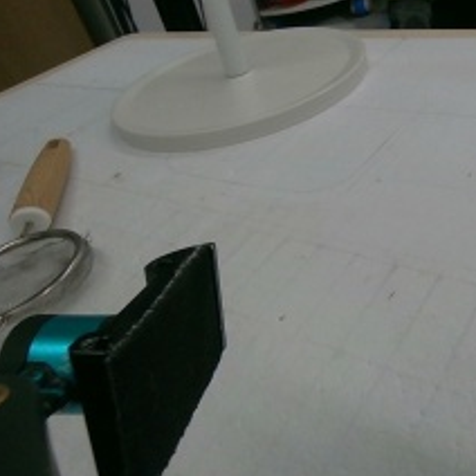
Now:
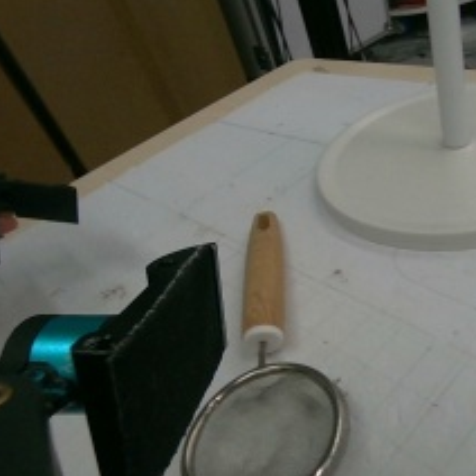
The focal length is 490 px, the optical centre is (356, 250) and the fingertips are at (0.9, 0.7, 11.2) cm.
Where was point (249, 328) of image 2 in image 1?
[16, 210]
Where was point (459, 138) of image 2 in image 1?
[236, 69]
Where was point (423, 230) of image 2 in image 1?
[190, 133]
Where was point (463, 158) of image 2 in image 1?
[240, 83]
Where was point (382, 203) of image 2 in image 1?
[163, 120]
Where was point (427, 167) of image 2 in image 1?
[210, 93]
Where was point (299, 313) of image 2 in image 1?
[75, 207]
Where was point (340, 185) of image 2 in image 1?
[132, 114]
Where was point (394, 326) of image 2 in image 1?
[152, 202]
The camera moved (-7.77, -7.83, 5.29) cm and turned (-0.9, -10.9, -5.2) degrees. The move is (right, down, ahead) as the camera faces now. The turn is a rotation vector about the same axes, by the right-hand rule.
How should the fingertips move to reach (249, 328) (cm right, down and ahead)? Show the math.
Match in image 1: (16, 210)
Lens distortion: small
With the camera's turn undone = (16, 210) rotated by (0.9, 10.9, 5.2) degrees = (143, 183)
Disparity in y = 183 - 328 = -145 px
Pixels from centre = 183 - 250 = -67 px
Depth = (focal length * move down - pixels from centre * move ahead) / disparity = (490 * (-7.83) - (-67) * 5.29) / (-145) = (-3836.7 - (-354.43)) / (-145) = -3482.27 / (-145) = 24.0 cm
Right of the camera = (x - centre x) * depth / focal length = (249 - 356) * 24.0 / 490 = -5.2 cm
Down from the camera = (y - centre y) * depth / focal length = (328 - 250) * 24.0 / 490 = 3.8 cm
From the fingertips = (right, down, depth) - fingertips = (-5.2, 3.8, 24.0) - (0.9, 0.7, 11.2) = (-6.1, 3.1, 12.8) cm
Between the fingers? no
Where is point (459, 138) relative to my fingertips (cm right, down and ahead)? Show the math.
Match in image 1: (236, 69)
Lens distortion: small
With the camera's turn undone = (236, 69) rotated by (0.9, 10.9, 5.2) degrees = (348, 59)
Disparity in x = 348 - 459 = -111 px
Pixels from centre = 348 - 356 = -8 px
Depth = (focal length * move right - pixels from centre * move ahead) / disparity = (490 * (-7.77) - (-8) * 5.29) / (-111) = (-3807.3 - (-42.32)) / (-111) = -3764.98 / (-111) = 33.9 cm
Right of the camera = (x - centre x) * depth / focal length = (459 - 356) * 33.9 / 490 = 7.1 cm
Down from the camera = (y - centre y) * depth / focal length = (138 - 250) * 33.9 / 490 = -7.7 cm
From the fingertips = (right, down, depth) - fingertips = (7.1, -7.7, 33.9) - (0.9, 0.7, 11.2) = (6.2, -8.4, 22.7) cm
Between the fingers? no
